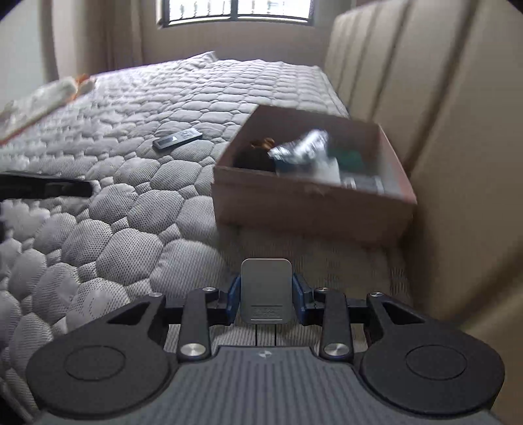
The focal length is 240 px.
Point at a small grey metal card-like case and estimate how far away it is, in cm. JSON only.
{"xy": [266, 290], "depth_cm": 11.9}
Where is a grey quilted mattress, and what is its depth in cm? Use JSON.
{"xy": [137, 203], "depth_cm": 27.4}
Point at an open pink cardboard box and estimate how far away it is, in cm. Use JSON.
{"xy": [307, 205], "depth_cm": 22.2}
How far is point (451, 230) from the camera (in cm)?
16.3
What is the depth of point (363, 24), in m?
0.442
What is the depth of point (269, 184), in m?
0.214
